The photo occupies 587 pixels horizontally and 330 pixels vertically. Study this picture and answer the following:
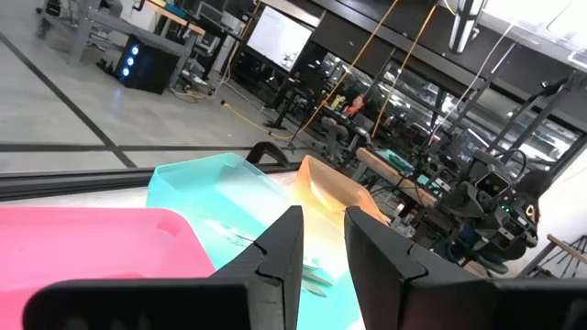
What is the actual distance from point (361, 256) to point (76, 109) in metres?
2.667

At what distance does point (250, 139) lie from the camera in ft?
12.256

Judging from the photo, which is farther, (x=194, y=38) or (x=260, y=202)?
(x=194, y=38)

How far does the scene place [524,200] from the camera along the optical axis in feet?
1.771

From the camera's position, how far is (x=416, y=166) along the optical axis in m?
2.204

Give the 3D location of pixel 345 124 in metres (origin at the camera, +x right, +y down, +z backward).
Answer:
(0.693, -0.624, -4.240)

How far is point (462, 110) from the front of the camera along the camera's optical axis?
14.741 feet

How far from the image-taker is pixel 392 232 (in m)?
0.082

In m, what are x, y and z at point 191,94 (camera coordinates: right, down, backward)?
(-1.408, -0.977, -3.960)

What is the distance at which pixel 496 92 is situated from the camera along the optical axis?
4370 millimetres

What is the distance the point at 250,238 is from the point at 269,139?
12.404 ft

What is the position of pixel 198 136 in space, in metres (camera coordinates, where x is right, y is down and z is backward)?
(-0.973, -0.317, -2.947)

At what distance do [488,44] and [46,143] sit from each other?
17.225 feet

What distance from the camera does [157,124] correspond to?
2677mm

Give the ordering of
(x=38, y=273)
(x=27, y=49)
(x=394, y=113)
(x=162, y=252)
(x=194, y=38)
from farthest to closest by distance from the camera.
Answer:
(x=394, y=113), (x=194, y=38), (x=27, y=49), (x=162, y=252), (x=38, y=273)

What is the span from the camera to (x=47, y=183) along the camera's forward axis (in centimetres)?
28.6

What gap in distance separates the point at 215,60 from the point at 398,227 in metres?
4.785

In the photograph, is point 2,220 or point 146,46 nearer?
point 2,220

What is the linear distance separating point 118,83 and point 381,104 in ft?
12.146

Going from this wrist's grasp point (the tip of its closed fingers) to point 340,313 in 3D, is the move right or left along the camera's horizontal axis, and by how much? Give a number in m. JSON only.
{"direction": "right", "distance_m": 0.047}

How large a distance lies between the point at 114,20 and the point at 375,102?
12.134ft

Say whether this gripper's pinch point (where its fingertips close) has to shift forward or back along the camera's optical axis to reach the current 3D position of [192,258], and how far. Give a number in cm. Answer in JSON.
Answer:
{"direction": "forward", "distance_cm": 14.3}

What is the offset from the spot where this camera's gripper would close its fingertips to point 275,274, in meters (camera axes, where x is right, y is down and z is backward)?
(-0.014, 0.002, 0.051)

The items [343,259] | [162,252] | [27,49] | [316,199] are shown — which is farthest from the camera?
[27,49]

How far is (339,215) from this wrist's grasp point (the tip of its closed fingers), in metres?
0.578

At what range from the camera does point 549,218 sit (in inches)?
156.24

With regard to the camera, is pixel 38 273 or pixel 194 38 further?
pixel 194 38
